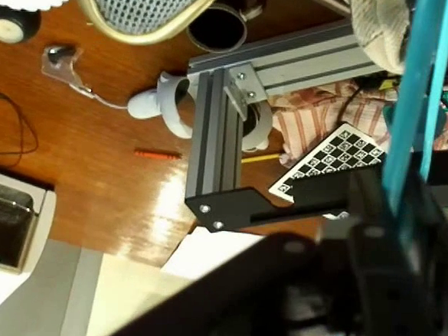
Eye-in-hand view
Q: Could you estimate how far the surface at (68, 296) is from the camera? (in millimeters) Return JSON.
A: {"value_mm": 2364}
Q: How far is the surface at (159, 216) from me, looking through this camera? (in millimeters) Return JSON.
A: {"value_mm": 1236}
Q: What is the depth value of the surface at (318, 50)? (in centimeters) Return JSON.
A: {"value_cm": 75.9}
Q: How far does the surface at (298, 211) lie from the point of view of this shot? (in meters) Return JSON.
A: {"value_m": 0.672}
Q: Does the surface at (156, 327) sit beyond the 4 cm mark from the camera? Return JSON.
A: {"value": true}
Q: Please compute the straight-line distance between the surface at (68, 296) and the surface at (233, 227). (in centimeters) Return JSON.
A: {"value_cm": 181.5}
